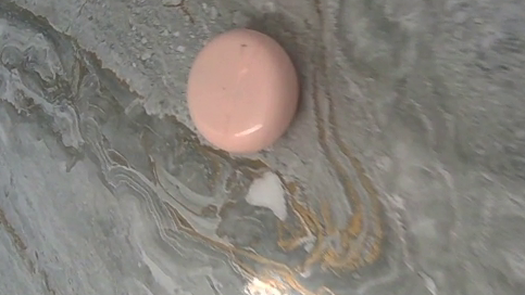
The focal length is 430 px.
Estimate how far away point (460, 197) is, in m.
0.152
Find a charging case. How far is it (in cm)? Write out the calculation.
Position in the image: (242, 91)
Edges: (200, 133), (284, 50)
Size in pixels = √((284 - 200)² + (133 - 50)²) = 118 px
Physical size ≈ 4.9 cm
Depth = focal length × physical size / size in pixels = 430 × 4.9 / 118 = 17.9 cm
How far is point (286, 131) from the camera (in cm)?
18.0
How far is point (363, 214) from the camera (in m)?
0.168
